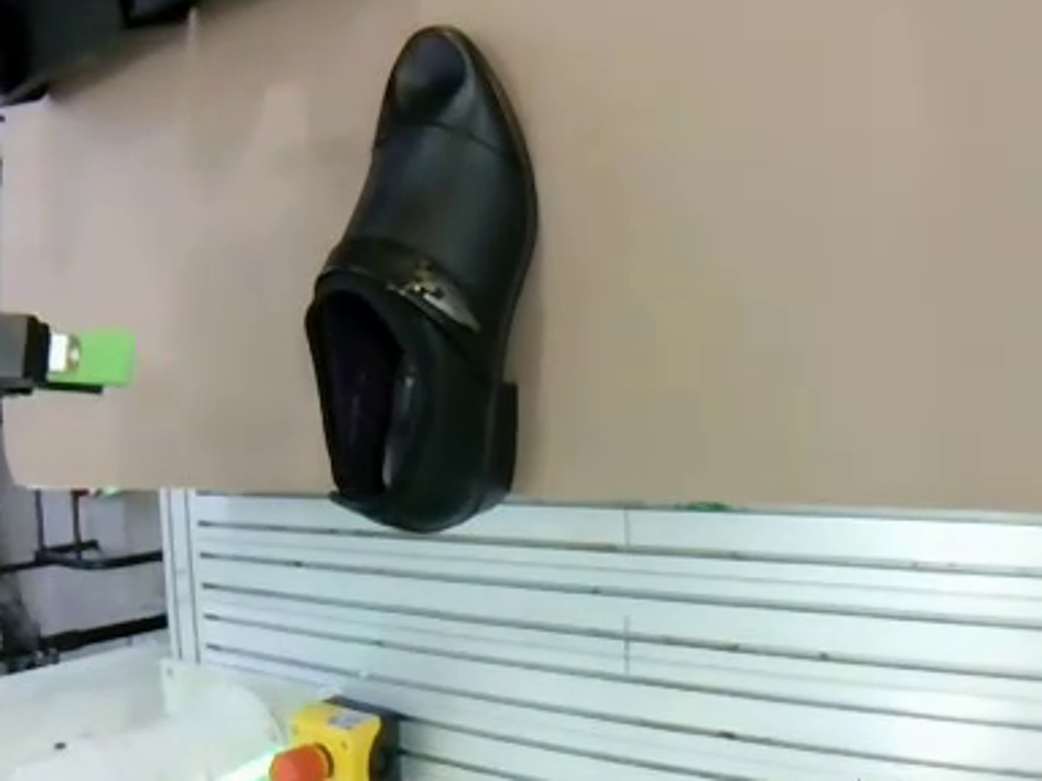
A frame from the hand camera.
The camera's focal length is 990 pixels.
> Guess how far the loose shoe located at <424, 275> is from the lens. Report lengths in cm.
46 cm
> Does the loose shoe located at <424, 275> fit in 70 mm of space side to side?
nope
